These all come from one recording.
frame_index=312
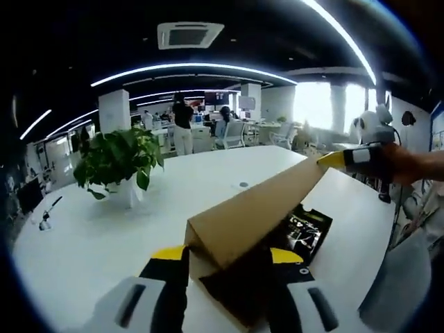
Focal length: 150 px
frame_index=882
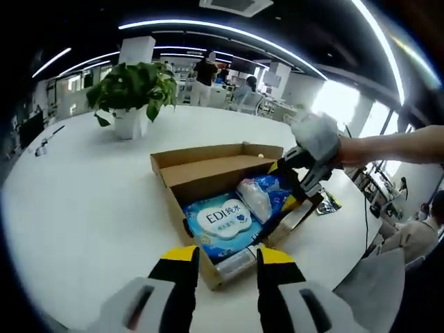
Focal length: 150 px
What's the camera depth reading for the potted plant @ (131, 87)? 0.29 m
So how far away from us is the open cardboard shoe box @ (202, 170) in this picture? 0.28 m
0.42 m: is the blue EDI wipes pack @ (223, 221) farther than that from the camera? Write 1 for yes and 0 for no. 0
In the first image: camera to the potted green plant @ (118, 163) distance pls 0.34 m
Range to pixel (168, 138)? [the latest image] 0.49 m
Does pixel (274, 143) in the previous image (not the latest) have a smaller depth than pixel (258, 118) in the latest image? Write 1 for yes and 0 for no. 0
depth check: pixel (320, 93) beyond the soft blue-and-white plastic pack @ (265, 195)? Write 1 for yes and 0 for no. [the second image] 1
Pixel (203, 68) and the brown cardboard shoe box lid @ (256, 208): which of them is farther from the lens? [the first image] pixel (203, 68)
